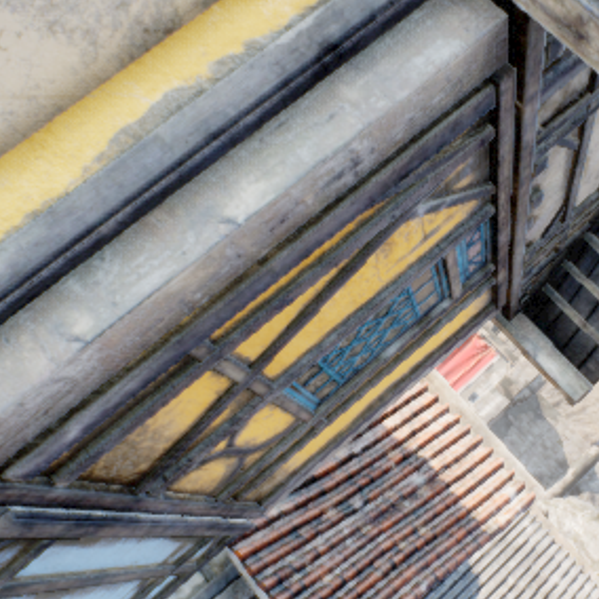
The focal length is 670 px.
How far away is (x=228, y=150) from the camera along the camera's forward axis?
2954 millimetres

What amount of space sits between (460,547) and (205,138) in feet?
22.4

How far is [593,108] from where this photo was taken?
3.88m

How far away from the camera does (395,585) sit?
7.48m

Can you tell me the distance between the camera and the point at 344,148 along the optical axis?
2840 millimetres

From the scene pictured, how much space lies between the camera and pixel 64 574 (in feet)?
13.8

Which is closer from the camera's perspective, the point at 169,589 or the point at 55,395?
the point at 55,395

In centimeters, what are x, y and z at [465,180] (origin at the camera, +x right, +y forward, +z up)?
(96, 376, 68)

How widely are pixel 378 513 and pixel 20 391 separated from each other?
6.08 meters

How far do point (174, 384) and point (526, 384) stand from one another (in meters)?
43.2

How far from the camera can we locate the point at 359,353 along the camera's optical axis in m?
4.80

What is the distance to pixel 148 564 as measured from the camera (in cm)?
505

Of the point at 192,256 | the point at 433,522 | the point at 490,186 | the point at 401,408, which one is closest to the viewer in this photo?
the point at 192,256

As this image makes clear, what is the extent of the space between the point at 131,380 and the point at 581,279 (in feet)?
15.0

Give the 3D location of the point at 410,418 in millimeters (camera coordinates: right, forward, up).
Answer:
(1563, 9142, -1642)

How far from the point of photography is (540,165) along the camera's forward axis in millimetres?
3995

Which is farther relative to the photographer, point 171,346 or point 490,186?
point 490,186

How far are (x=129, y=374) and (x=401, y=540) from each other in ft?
19.0

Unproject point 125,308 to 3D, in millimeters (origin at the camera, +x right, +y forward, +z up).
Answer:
(-639, 2835, -40)

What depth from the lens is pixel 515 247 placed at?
16.1 feet

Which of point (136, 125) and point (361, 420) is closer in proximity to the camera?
point (136, 125)

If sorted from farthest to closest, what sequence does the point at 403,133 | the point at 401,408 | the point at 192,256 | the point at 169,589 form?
the point at 401,408 → the point at 169,589 → the point at 403,133 → the point at 192,256

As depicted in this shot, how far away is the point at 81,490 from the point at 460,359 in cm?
4370
